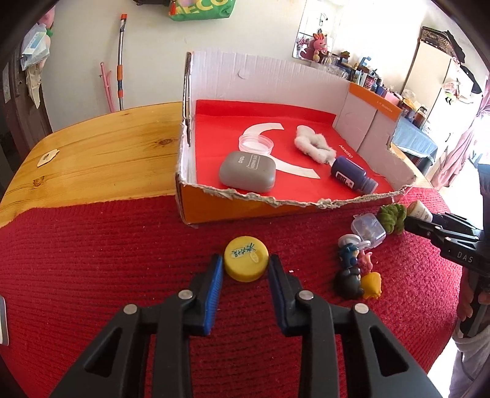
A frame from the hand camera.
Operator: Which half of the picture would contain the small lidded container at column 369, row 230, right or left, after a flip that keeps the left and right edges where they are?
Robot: right
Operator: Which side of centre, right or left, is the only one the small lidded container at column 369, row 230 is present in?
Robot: right
